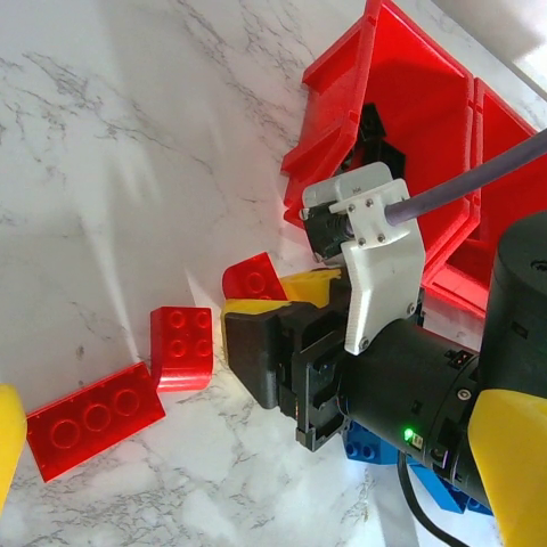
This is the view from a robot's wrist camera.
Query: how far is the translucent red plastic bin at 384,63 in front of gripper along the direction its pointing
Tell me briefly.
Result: Still 33.7 centimeters.
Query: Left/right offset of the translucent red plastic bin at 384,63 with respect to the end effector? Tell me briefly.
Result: Close to 11.0 centimeters to the right.
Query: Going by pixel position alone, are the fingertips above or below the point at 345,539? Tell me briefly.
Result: In the photo, the fingertips are above the point at 345,539.
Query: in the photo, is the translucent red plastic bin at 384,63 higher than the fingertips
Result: Yes.
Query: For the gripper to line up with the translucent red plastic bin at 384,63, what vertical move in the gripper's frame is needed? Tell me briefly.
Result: I'd say 4.2 centimeters up.
